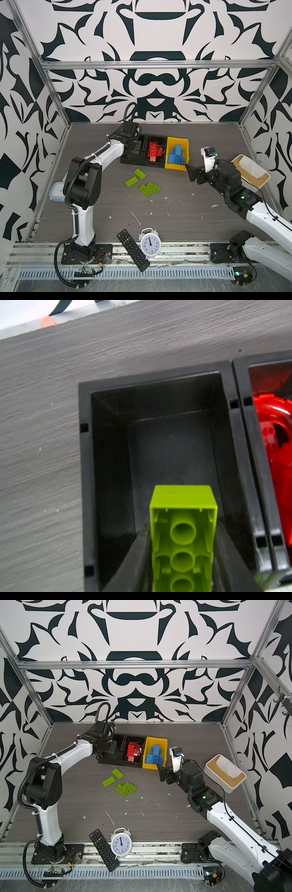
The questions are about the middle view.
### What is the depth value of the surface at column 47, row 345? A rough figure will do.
26 cm.

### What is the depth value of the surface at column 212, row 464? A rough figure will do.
18 cm.

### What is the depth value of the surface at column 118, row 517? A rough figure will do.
15 cm.

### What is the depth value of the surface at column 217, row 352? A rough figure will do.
20 cm.

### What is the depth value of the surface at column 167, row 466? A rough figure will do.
19 cm.

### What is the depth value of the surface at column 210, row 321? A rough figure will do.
21 cm.

